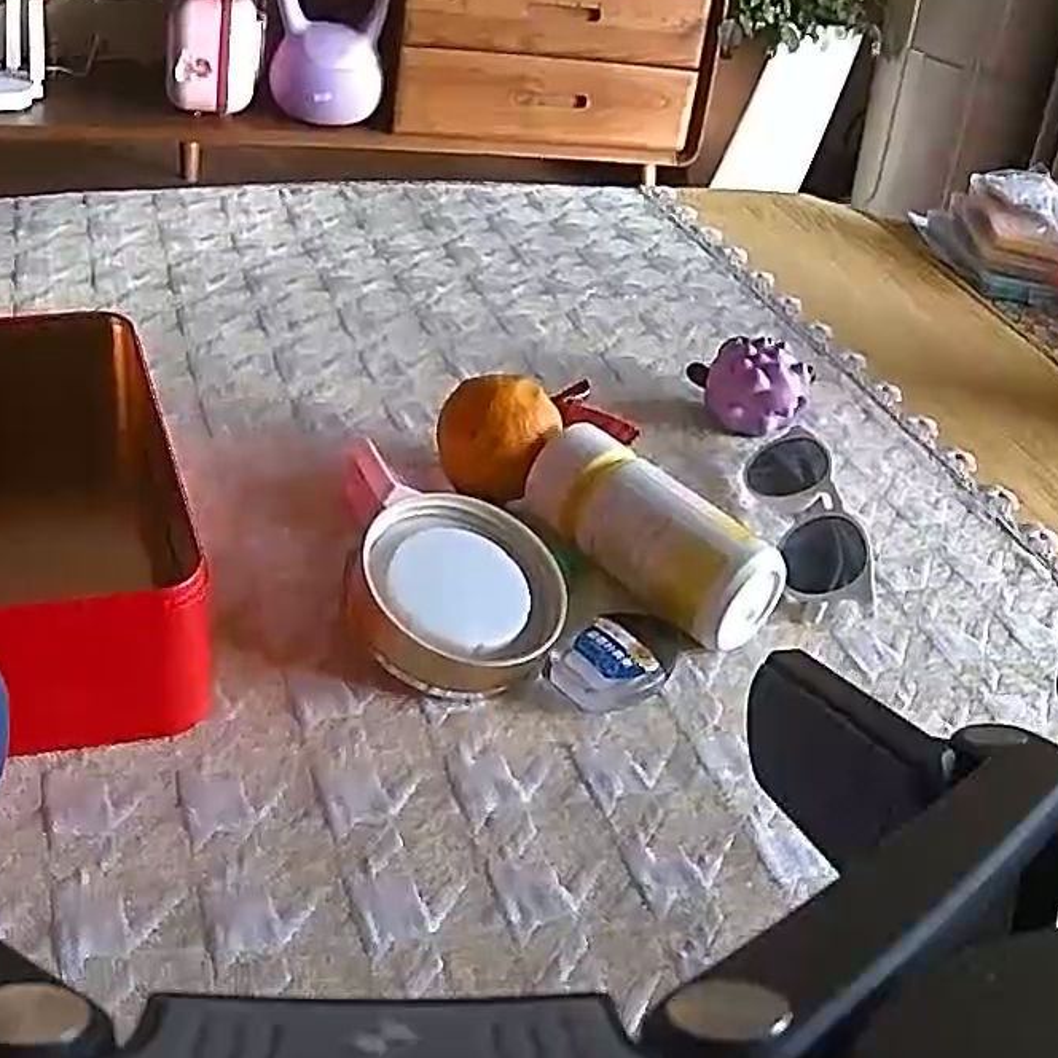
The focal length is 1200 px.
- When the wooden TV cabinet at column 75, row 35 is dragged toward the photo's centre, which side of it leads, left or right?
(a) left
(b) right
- b
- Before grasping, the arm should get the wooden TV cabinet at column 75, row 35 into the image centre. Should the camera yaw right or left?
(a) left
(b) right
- a
